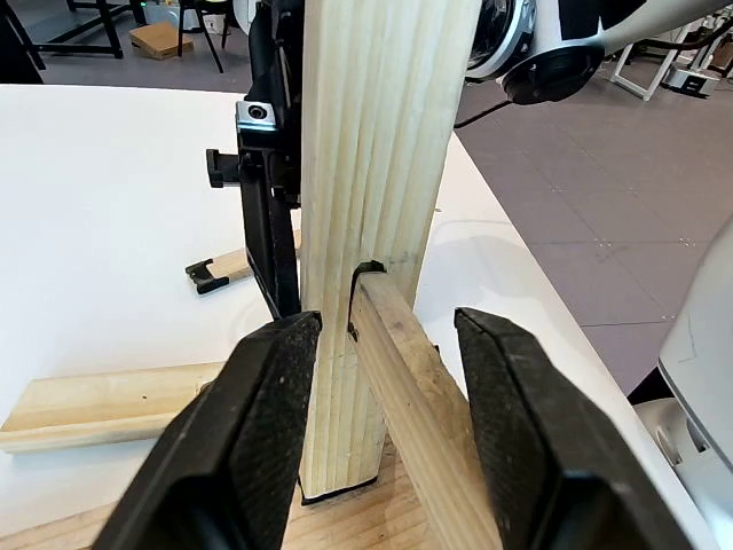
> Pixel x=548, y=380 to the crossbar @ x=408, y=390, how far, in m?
0.037 metres
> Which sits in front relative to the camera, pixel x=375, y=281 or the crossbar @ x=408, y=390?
The crossbar @ x=408, y=390
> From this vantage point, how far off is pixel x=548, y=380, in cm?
6.4 centimetres
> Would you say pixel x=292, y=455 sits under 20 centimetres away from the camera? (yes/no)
Yes
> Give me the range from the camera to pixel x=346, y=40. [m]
0.088 metres
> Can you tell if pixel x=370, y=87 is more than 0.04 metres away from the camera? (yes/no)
Yes
